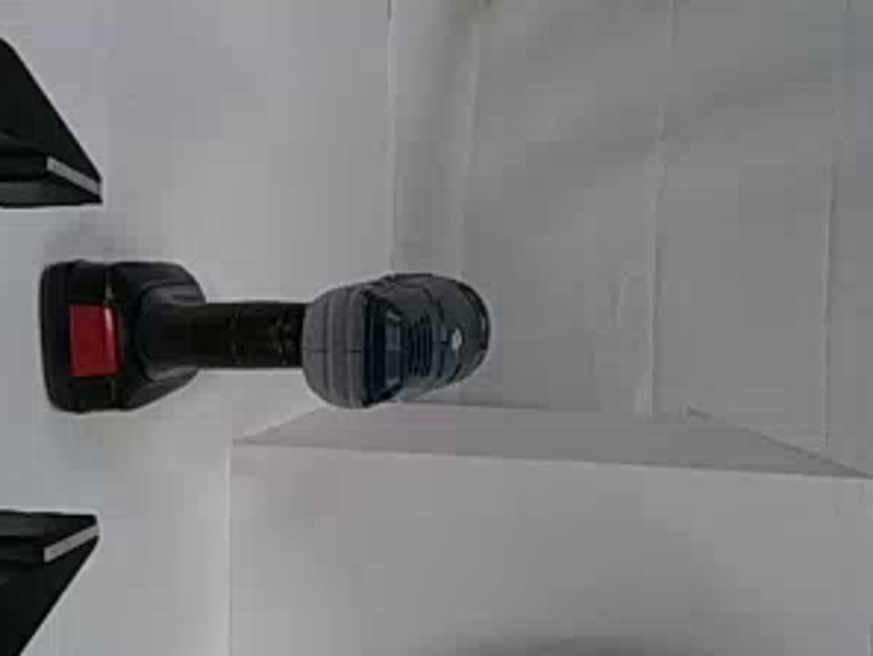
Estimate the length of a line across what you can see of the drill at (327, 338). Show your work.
True span ≈ 18.3 cm
Opposite edges: (42, 338), (489, 338)
Apparent span = 489 − 42 = 447 px
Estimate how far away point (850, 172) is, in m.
0.874
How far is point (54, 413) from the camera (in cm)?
26.7
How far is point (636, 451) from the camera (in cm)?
43.5
